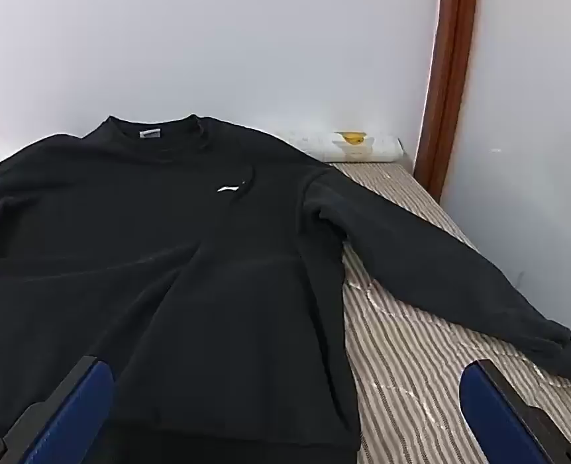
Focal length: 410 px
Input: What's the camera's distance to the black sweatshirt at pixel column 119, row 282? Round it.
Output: roughly 41 cm
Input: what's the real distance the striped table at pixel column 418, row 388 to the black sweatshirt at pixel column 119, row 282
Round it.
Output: roughly 32 cm
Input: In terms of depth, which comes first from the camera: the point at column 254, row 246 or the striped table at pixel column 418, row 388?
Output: the striped table at pixel column 418, row 388
